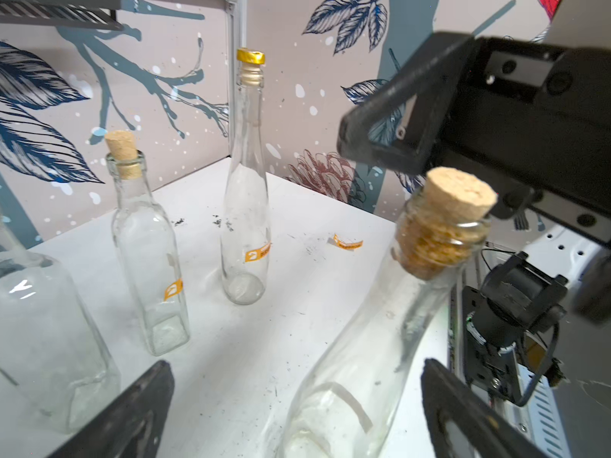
Would the tall gold-capped bottle @ (245, 198) be more than 13 centimetres from the camera in this shot? (Y/N)
Answer: Y
Between the square corked bottle @ (29, 316) and the orange label @ (173, 289), which is nearer the lens?
Answer: The square corked bottle, by the look of it.
At what distance from the camera does the slimmer corked bottle @ (149, 257) appear, in cm?
Answer: I'd estimate 25.6 centimetres.
